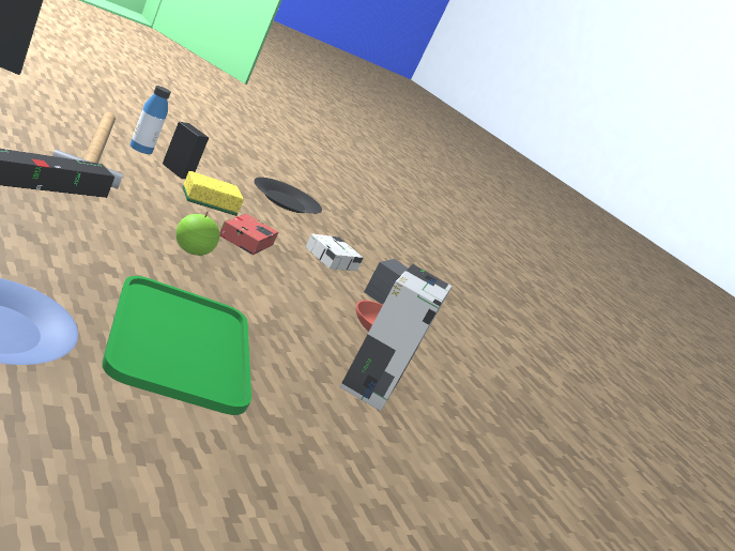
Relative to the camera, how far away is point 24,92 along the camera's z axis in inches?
58.58

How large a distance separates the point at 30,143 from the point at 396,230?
0.838 metres

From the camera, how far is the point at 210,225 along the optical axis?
3.810 feet

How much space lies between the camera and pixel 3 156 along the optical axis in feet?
3.564

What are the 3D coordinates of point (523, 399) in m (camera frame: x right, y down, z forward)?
(0.255, 0.203, 1.272)

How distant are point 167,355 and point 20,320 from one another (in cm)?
16.3

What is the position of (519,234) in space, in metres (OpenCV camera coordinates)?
(0.471, -0.126, 2.416)

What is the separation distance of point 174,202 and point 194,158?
14.9 cm

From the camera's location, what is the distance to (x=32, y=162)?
1.116 m

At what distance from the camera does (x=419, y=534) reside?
0.820 m

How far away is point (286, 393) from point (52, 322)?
28.3cm

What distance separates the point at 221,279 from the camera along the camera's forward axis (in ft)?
3.776

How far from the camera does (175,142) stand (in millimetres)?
1463

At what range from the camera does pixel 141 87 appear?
1.924 meters

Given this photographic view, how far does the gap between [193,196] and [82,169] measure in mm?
231

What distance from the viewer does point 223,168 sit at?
1637 mm

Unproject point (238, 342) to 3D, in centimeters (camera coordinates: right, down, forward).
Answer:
(-16.7, 8.7, 99.8)
